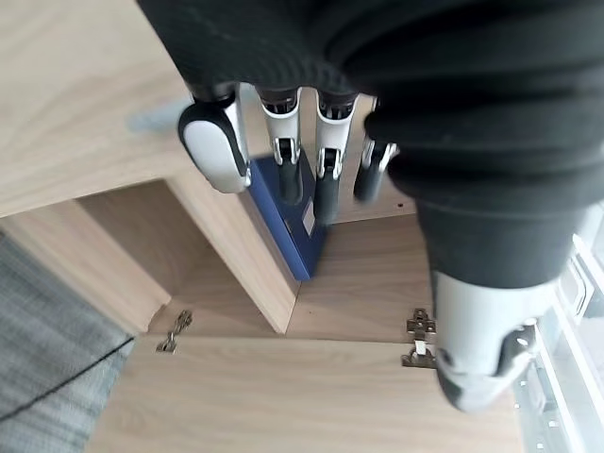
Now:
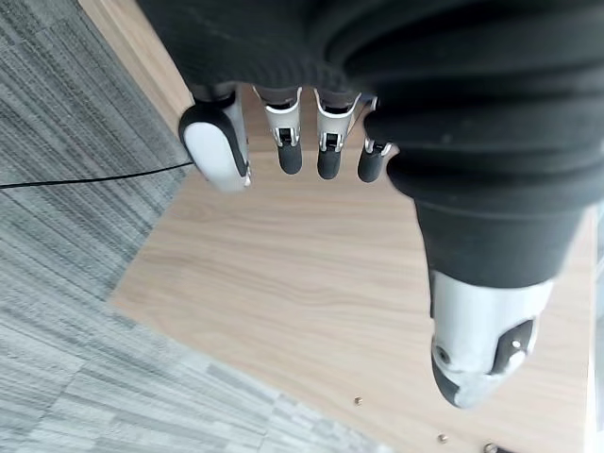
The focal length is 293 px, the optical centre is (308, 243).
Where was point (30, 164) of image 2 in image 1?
out of view
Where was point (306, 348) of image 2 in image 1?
out of view
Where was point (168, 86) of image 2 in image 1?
[103, 285]
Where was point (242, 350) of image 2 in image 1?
out of view
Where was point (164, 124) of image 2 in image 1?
[99, 313]
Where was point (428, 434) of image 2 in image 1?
out of view
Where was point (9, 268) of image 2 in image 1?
out of view
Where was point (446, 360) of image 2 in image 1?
on the gripper
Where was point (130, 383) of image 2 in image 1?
out of view
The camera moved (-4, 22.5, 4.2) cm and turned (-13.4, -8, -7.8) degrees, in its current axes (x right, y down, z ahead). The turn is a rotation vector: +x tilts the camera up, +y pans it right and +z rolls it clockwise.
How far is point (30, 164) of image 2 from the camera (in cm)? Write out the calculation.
Match in image 1: out of view, so can't triangulate
Estimated depth ≈ 52.8 cm
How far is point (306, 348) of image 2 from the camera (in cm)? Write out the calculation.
Match in image 1: out of view, so can't triangulate
Estimated depth ≈ 39.0 cm
